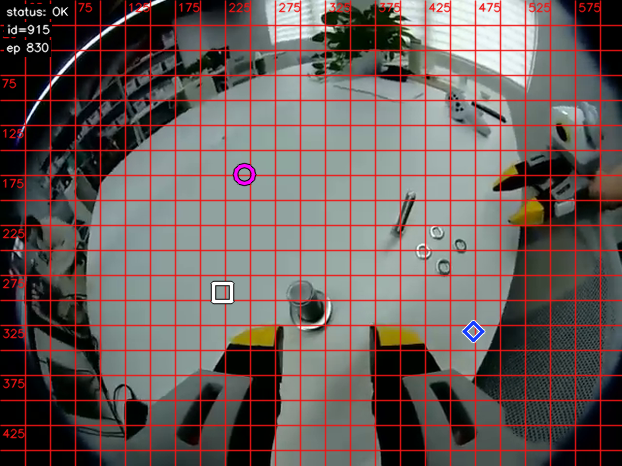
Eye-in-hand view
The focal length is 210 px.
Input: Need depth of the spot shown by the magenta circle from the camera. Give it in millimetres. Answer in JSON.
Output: {"answer_mm": 311}
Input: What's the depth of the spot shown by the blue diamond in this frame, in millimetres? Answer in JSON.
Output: {"answer_mm": 155}
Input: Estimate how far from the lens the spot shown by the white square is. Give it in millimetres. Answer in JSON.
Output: {"answer_mm": 202}
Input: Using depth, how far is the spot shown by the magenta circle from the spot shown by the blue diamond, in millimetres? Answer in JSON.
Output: {"answer_mm": 384}
